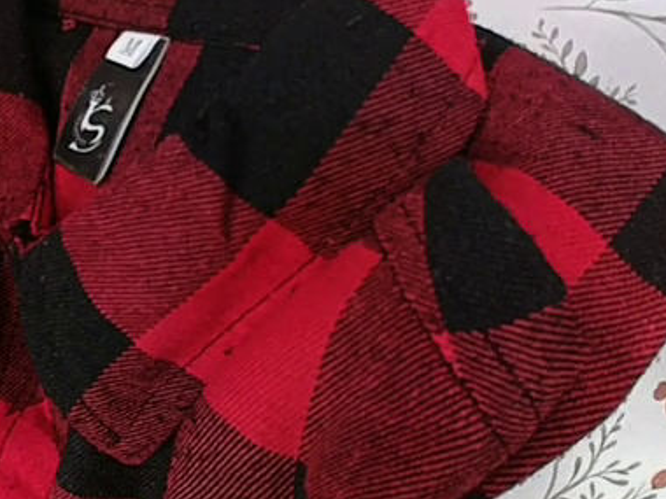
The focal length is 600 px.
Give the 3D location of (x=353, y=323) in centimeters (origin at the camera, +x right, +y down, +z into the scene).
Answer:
(0.3, 1.1, 8.6)

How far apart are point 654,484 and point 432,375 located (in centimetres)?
15.0

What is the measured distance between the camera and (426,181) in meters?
0.09

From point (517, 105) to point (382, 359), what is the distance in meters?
0.05

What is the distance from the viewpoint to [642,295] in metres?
0.07

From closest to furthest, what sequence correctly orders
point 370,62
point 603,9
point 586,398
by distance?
point 586,398, point 370,62, point 603,9

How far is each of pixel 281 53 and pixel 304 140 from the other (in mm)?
16

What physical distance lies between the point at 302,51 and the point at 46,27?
8.0 centimetres

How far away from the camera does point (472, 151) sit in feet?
0.31

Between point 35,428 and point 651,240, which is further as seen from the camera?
point 35,428

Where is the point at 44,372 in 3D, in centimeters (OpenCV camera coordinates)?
(-5.6, 2.4, 10.6)

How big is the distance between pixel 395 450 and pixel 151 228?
0.181 ft

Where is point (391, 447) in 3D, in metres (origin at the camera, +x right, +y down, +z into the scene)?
(0.008, 0.025, 0.074)

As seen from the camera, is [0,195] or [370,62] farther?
[0,195]

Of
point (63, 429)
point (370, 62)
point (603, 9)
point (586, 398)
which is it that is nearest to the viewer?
point (586, 398)

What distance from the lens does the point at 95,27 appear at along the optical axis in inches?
5.16

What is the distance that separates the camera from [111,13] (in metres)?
0.13

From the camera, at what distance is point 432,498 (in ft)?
0.23

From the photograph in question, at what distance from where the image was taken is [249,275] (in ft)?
0.32

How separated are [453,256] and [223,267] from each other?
0.04 metres

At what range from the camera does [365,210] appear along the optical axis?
0.312 feet

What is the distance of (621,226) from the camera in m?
0.08

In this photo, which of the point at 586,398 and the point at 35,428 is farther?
the point at 35,428
